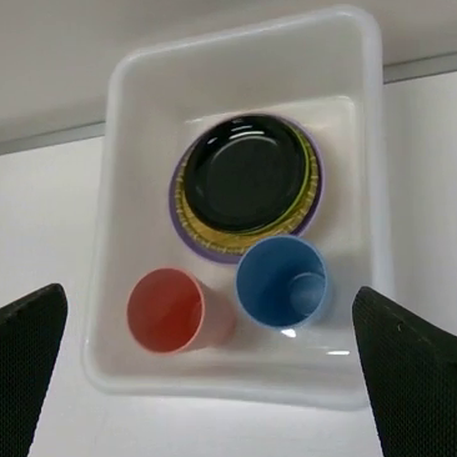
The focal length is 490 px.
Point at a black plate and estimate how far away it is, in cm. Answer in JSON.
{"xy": [245, 167], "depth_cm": 58.4}
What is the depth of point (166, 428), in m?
0.586
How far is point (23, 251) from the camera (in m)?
0.735
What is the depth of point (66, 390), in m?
0.648
